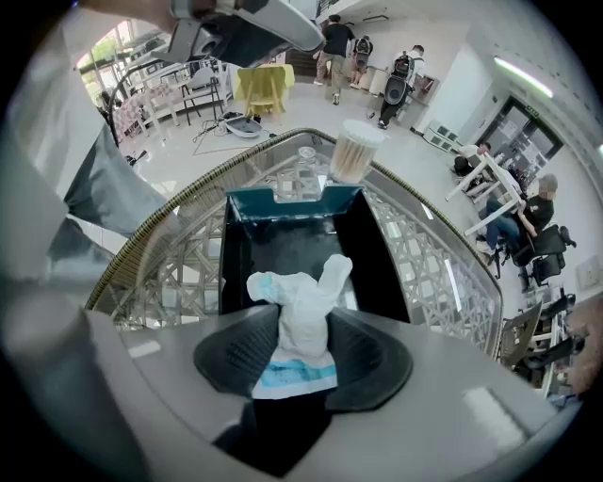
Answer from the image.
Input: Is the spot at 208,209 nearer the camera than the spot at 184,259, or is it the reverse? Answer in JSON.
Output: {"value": "spot at 184,259"}
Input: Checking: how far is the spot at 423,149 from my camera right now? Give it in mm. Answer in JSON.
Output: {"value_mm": 1888}
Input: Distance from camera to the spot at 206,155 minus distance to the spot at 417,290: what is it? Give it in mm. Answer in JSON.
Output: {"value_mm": 983}
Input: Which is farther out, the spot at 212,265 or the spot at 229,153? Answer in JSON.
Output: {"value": "spot at 229,153"}
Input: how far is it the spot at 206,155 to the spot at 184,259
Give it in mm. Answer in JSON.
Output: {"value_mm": 1540}
